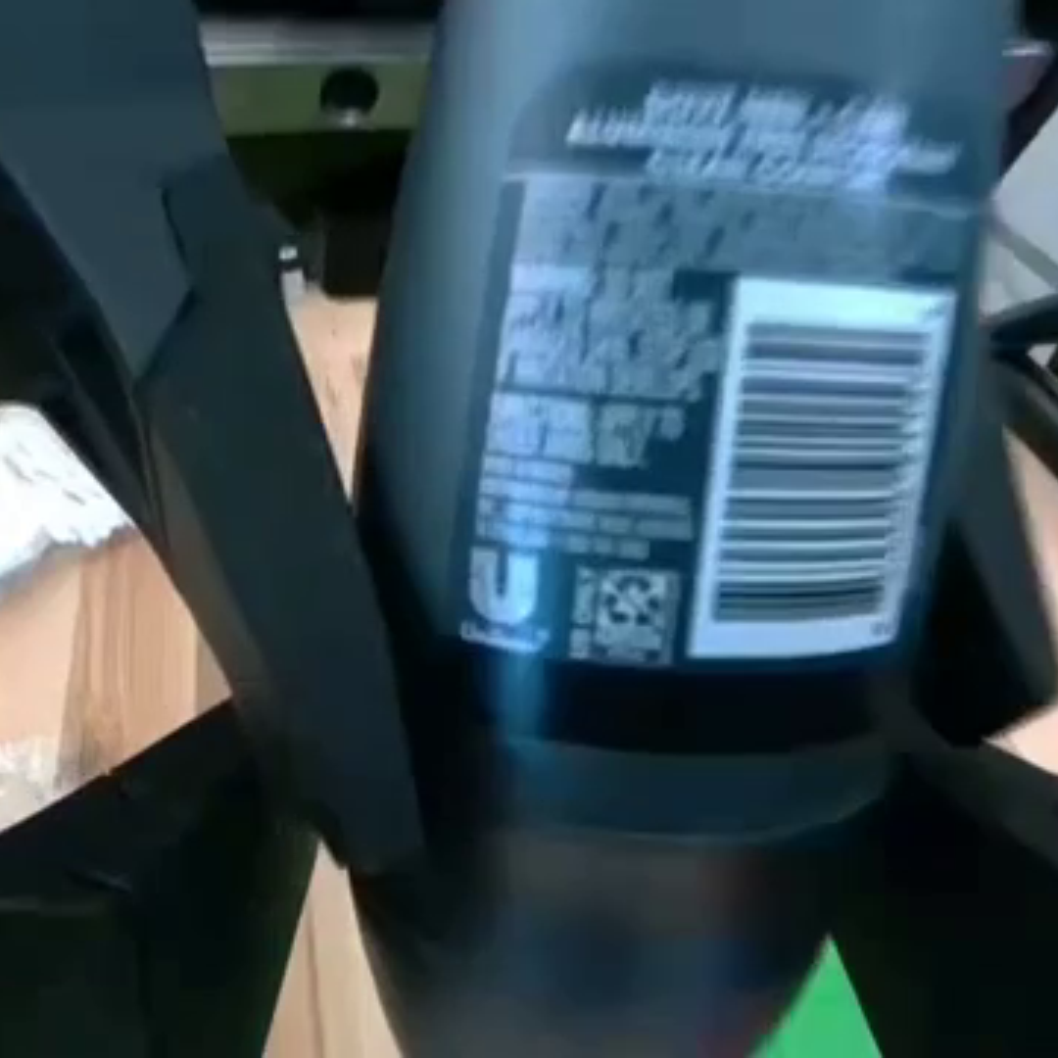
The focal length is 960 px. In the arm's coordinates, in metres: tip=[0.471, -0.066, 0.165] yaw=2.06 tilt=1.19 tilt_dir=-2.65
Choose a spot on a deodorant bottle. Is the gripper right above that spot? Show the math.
Deodorant bottle: pixel (697, 442)
Going straight down, the gripper lands: below the picture
Error right in the picture ≈ 0.004 m
Error up in the picture ≈ -0.019 m (measured parallel to the ground, though from here the point appears above the landing spot)
Picture right, in the arm's axes = (cos(yaw), sin(yaw)) = (cos(2.06), sin(2.06)) = (-0.470, 0.883)
Picture up, in the arm's axes = (-sin(yaw), cos(yaw)) = (-0.883, -0.470)
Move = error right * picture right + error up * picture up = 0.004 * (-0.470, 0.883) + (-0.019) * (-0.883, -0.470) = (0.015, 0.012) m
Target = tip + move = (0.471, -0.066) + (0.015, 0.012) = (0.486, -0.054) m
Length of the move = sqrt(0.015^2 + 0.012^2) = 0.019 m
Lined up (within 0.02 m)? 0.019 < 0.02, so yes
